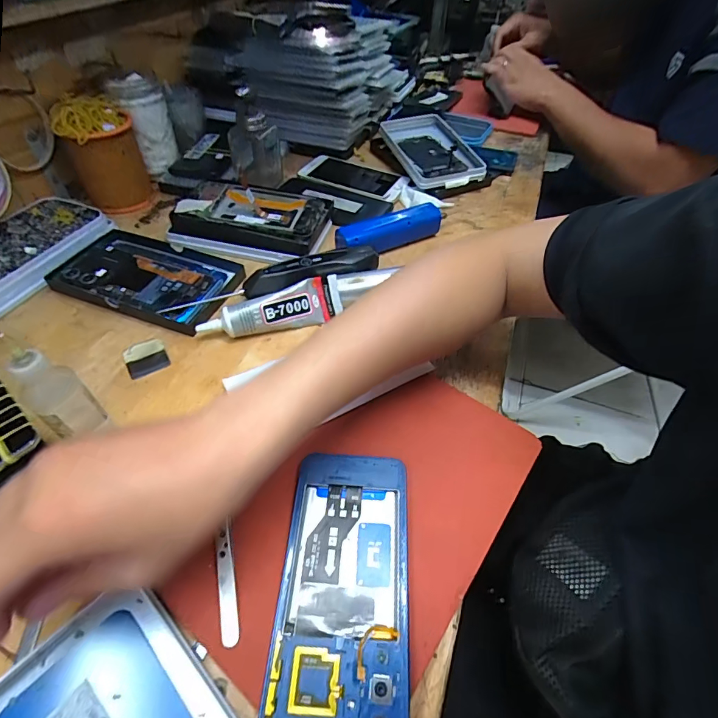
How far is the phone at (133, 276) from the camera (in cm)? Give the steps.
Edge pixels: (46, 280), (245, 273)
True size across the view ≈ 21.1 cm
Size in pixels = √((245 - 46)² + (280 - 273)²) = 199 px
Focal length ≈ 410 px
Distance from the camera = focal length × true size / size in pixels = 410 × 21.1 / 199 = 43.5 cm
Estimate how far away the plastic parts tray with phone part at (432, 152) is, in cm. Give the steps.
Edge pixels: (380, 124), (485, 175)
True size across the view ≈ 17.5 cm
Size in pixels = √((485 - 380)² + (175 - 124)²) = 117 px
Distance from the camera = focal length × true size / size in pixels = 410 × 17.5 / 117 = 61.3 cm
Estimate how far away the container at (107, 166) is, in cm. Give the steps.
Edge pixels: (98, 134), (125, 214)
True size across the view ≈ 10.6 cm
Size in pixels = √((125 - 98)² + (214 - 134)²) = 84 px
Distance from the camera = focal length × true size / size in pixels = 410 × 10.6 / 84 = 51.7 cm
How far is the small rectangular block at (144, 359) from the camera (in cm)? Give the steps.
Edge pixels: (125, 367), (166, 350)
True size across the view ≈ 4.0 cm
Size in pixels = √((166 - 125)² + (367 - 350)²) = 44 px
Distance from the camera = focal length × true size / size in pixels = 410 × 4.0 / 44 = 37.3 cm
